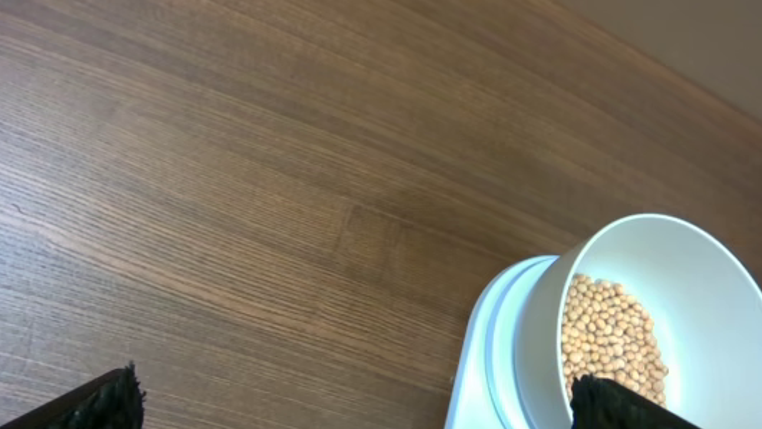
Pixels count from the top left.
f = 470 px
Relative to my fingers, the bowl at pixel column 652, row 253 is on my right.
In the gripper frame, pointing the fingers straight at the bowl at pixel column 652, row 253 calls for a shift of 182 mm to the right and 69 mm down.
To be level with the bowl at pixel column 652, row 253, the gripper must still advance 190 mm.
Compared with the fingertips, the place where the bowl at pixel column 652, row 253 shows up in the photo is higher.
